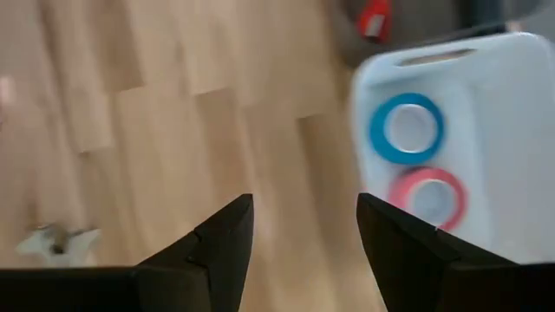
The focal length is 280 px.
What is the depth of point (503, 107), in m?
0.222
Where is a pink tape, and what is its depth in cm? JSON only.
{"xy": [425, 173], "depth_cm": 24.4}
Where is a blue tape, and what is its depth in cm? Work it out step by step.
Location: (397, 156)
Opposite edges: (369, 128), (443, 128)
Size in the image = 443 - 369 = 74 px
Actual size ≈ 6.2 cm
Depth = focal length × actual size / size in the image = 280 × 6.2 / 74 = 23.5 cm
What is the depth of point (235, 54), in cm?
26.8
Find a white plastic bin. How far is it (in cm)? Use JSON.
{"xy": [484, 76], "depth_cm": 23.7}
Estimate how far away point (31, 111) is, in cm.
27.0
